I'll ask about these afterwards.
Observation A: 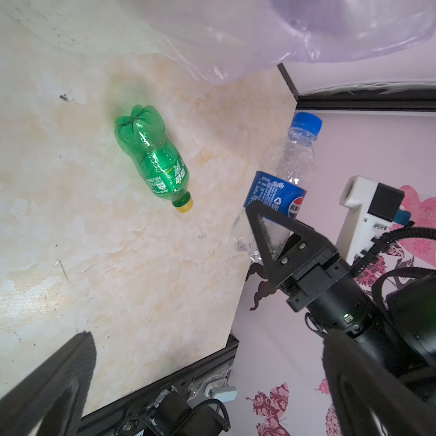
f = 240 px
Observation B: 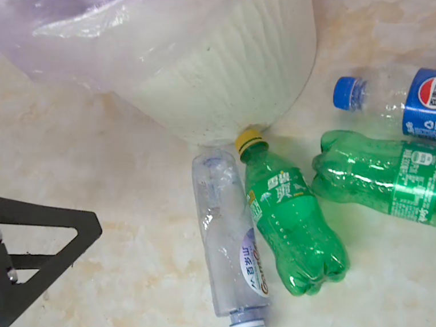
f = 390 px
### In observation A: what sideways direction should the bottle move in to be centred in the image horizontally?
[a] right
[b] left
a

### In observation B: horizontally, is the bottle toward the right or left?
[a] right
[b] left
a

